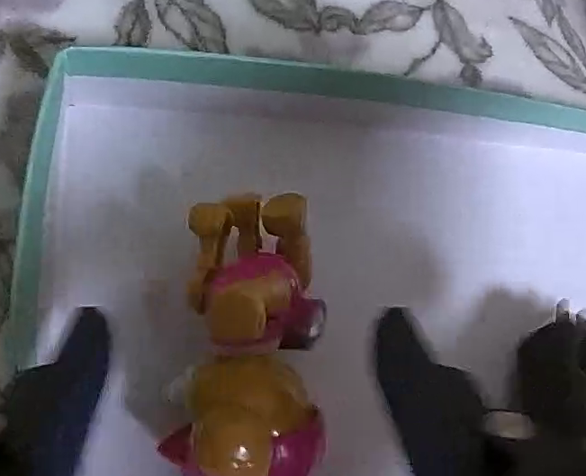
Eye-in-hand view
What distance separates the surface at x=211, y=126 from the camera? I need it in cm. Its depth is about 16.9 cm.
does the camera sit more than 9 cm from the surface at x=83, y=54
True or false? true
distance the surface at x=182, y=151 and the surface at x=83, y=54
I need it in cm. It comes to 4.4 cm.
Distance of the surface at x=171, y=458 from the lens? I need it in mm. I'd say 128 mm.
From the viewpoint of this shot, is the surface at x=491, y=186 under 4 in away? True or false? false
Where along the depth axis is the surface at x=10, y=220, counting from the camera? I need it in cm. 14.5 cm, roughly.
